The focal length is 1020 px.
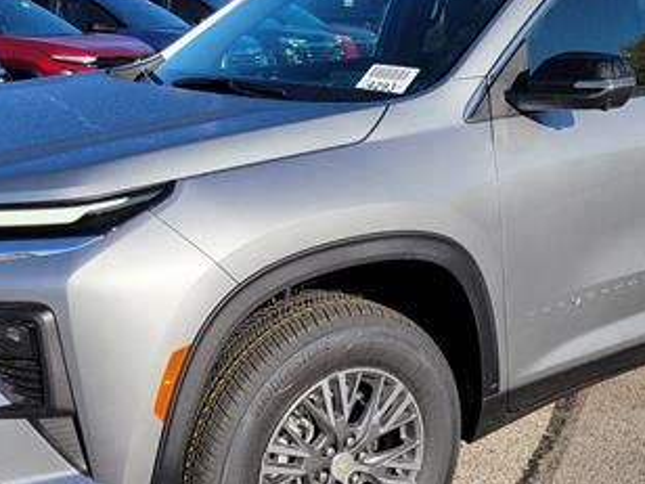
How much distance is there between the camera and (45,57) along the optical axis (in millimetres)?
10307

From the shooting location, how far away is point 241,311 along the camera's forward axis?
2.40m

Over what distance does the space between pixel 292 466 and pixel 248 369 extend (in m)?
0.33

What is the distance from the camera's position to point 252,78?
329cm

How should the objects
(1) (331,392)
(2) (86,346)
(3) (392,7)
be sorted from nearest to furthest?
(2) (86,346), (1) (331,392), (3) (392,7)

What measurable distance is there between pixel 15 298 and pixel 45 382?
195mm

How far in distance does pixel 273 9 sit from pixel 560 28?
3.81 ft

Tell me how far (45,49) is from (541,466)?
815cm

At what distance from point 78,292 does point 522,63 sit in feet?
4.85

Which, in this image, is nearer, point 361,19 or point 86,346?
point 86,346

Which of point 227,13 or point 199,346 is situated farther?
point 227,13

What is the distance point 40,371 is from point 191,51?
1.76m

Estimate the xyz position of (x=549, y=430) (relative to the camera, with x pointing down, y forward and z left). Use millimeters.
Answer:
(718, 3858, -867)

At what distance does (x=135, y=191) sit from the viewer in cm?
233

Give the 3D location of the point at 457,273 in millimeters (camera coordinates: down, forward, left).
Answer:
(85, 2767, -370)

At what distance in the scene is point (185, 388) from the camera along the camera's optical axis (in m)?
2.35

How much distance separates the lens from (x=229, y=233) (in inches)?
92.9

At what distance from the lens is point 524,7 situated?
9.84 ft

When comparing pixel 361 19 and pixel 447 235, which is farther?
pixel 361 19

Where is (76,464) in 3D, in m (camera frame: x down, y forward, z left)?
(0.49, 2.32, 0.55)

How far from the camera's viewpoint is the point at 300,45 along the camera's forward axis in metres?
3.44

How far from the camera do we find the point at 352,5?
11.7ft

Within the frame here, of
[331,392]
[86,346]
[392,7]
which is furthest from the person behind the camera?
[392,7]
